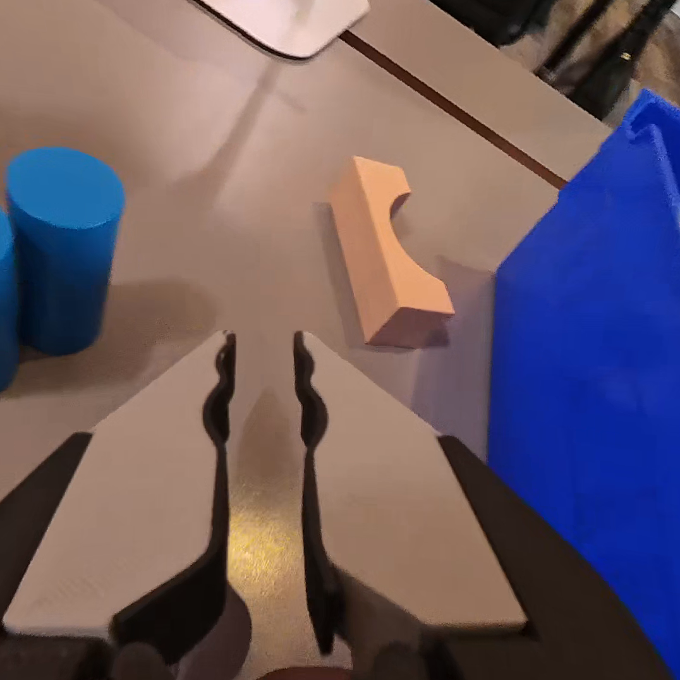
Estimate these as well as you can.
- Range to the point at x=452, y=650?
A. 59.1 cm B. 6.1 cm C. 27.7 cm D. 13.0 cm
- B.
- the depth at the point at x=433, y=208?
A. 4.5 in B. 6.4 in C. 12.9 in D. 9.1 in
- C.
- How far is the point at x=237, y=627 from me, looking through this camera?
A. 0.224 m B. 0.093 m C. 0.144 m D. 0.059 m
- C.
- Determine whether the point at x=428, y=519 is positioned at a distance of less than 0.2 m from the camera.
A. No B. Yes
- B.
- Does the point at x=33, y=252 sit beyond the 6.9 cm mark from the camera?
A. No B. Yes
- B.
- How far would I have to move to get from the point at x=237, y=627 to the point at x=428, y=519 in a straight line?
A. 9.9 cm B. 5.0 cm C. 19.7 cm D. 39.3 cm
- A.
